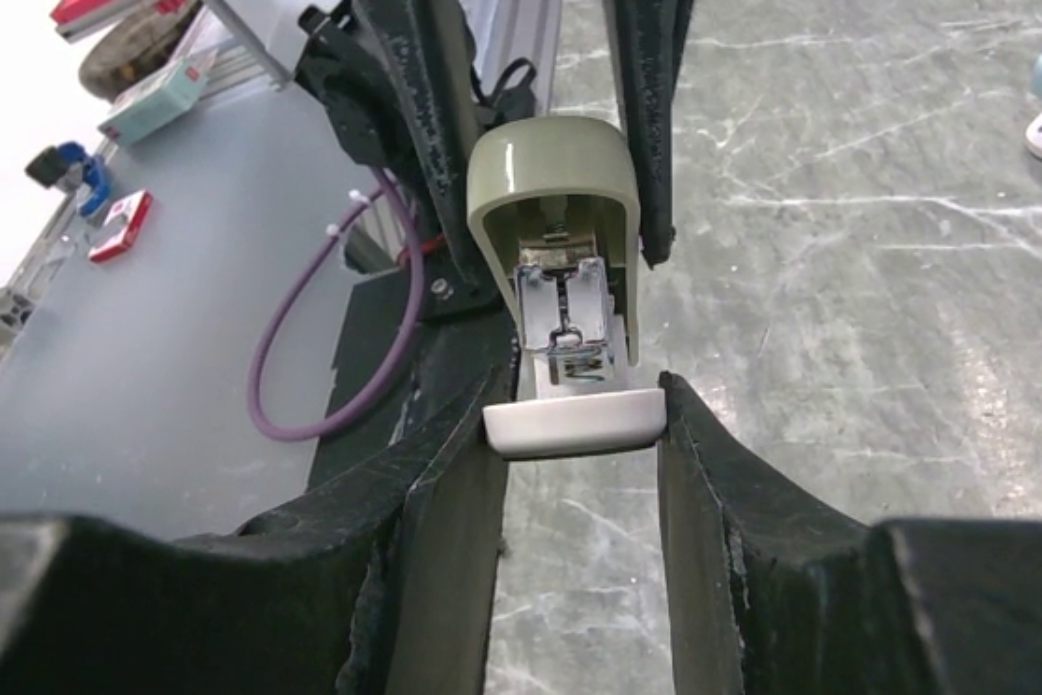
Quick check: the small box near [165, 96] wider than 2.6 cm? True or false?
true
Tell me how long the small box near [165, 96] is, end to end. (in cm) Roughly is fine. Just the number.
13
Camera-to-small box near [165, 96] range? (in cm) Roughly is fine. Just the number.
73
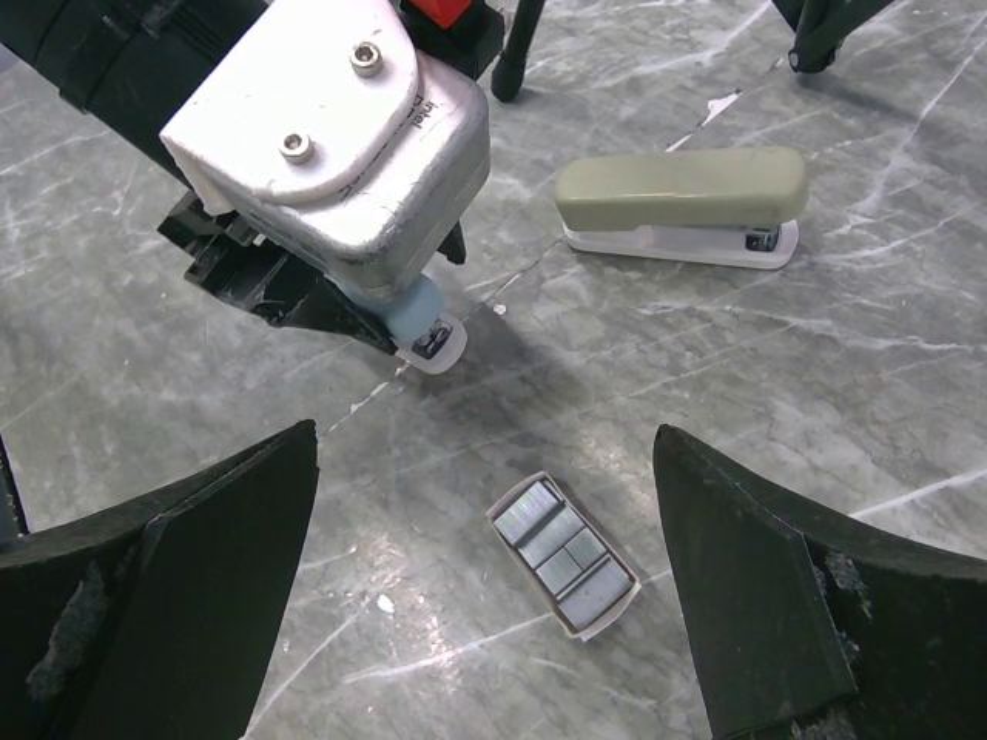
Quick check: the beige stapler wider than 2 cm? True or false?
true
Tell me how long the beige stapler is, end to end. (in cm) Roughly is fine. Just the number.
10
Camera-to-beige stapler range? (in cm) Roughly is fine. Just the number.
24
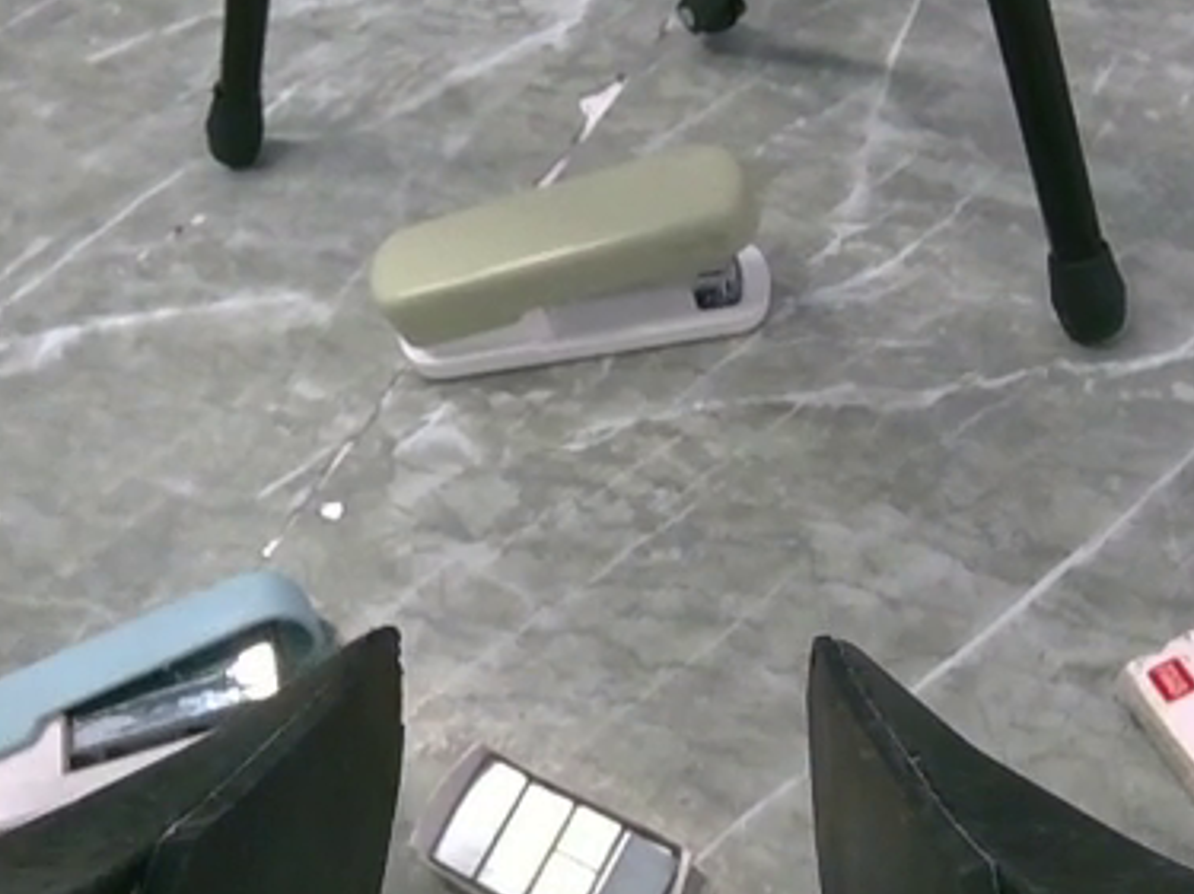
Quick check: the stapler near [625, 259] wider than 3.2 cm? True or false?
true
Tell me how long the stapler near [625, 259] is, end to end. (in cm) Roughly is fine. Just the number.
10
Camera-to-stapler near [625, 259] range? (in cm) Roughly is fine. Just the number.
32
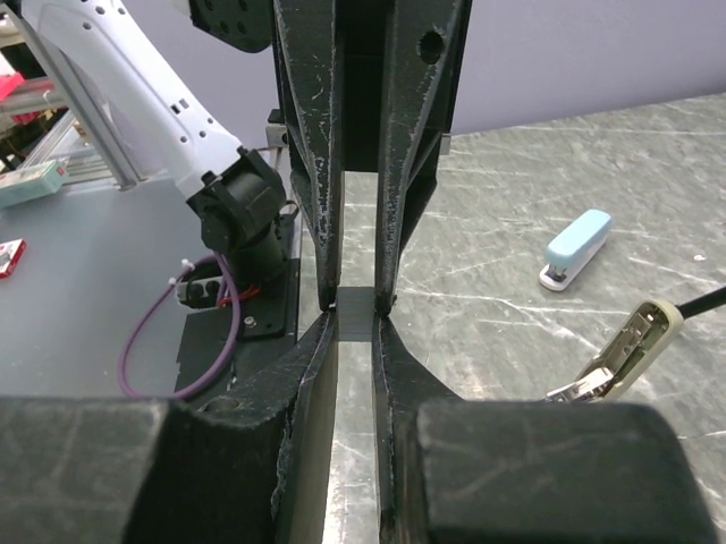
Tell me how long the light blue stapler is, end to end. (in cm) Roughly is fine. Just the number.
11
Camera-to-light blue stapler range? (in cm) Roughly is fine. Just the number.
44
